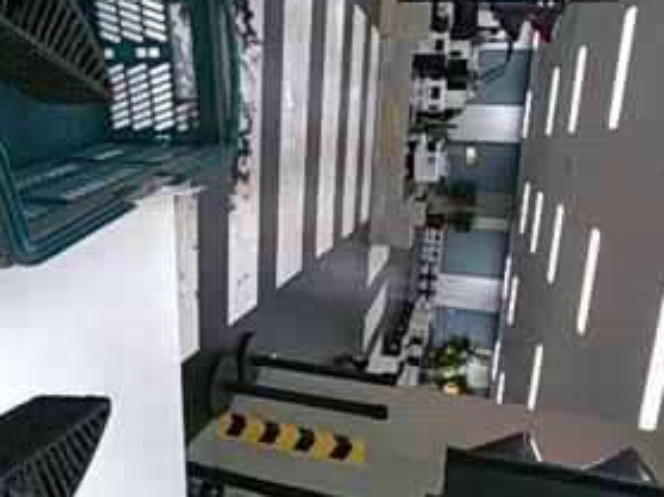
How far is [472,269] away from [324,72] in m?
10.285

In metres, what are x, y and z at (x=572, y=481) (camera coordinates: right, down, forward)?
(0.761, 0.742, 1.669)

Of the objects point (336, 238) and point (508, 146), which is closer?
point (336, 238)

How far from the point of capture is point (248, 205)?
2849 millimetres

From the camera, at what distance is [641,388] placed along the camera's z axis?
423.9cm

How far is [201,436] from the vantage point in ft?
8.404

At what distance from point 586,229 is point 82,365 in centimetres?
693.5

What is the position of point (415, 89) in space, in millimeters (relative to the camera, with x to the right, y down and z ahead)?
(1396, -2709, 8824)

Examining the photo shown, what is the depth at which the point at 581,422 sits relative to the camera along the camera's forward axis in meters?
2.910

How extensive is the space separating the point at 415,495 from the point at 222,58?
2.485 metres

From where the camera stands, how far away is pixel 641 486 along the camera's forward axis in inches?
64.26

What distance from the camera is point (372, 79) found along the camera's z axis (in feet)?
19.291

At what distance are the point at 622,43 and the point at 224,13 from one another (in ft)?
21.404

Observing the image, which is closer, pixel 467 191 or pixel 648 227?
pixel 648 227

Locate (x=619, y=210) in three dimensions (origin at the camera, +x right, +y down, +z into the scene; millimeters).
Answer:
(2880, -384, 5309)

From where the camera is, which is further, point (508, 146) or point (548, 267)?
point (508, 146)

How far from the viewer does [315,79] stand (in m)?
3.753

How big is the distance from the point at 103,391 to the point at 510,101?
13.613 metres

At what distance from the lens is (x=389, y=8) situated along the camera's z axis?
6.057m

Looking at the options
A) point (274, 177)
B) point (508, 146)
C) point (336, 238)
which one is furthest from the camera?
point (508, 146)

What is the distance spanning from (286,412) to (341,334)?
9.782 feet

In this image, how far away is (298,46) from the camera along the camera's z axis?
3348 millimetres

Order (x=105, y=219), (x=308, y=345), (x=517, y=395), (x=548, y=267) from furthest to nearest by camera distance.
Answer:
(x=517, y=395)
(x=548, y=267)
(x=308, y=345)
(x=105, y=219)
